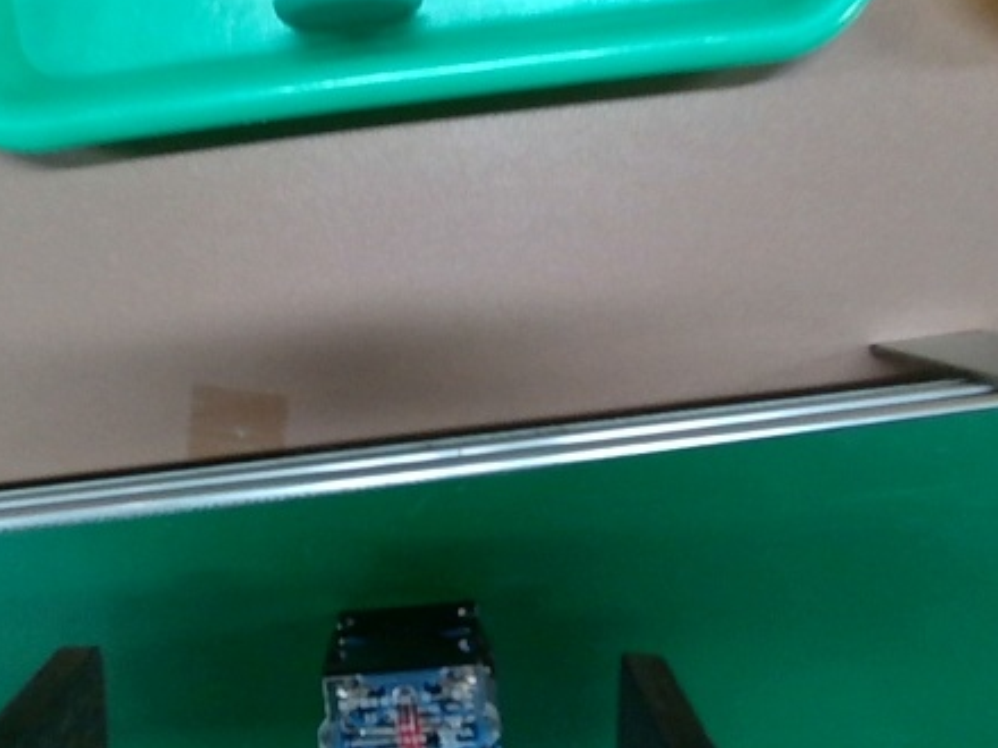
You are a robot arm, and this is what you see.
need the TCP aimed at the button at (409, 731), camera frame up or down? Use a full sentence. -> In this camera frame, the fingers aim at the button at (409, 731) once they move down.
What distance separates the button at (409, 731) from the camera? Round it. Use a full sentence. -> The estimated depth of the button at (409, 731) from the camera is 17 cm.
